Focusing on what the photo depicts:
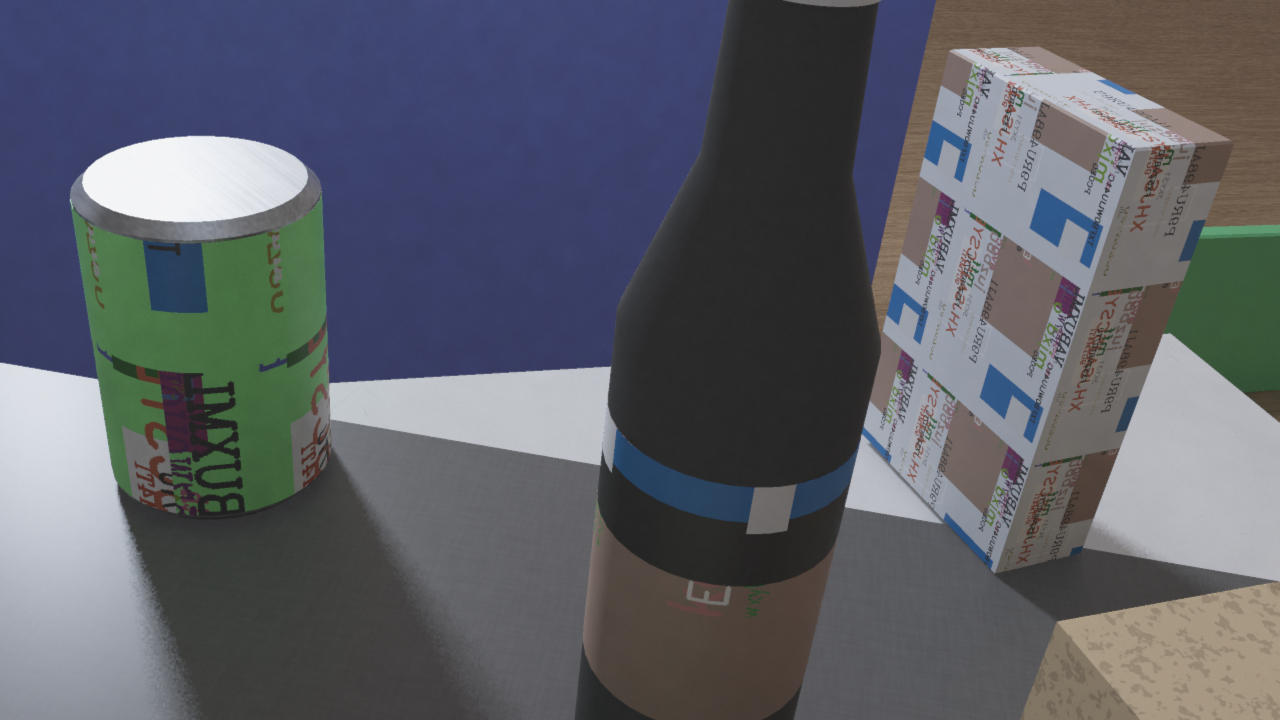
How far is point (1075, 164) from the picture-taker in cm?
36.3

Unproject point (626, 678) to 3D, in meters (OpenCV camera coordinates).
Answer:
(-0.003, 0.079, 0.299)

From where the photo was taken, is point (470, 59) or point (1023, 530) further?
point (470, 59)

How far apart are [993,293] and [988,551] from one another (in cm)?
9.1

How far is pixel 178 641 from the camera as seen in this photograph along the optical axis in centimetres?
35.9

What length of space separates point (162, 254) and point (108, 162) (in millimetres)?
51

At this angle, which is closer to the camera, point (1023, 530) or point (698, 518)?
point (698, 518)

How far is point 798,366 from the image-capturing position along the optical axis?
248mm

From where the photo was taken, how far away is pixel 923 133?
10.287 ft

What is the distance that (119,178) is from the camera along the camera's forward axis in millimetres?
370

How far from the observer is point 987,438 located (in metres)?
0.417

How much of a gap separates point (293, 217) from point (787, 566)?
0.189 metres

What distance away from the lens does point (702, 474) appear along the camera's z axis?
260 millimetres

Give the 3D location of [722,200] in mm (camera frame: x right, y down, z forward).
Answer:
(17, -32, 244)

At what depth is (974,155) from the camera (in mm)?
404

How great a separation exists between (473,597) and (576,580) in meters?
0.035

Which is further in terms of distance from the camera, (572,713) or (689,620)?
(572,713)
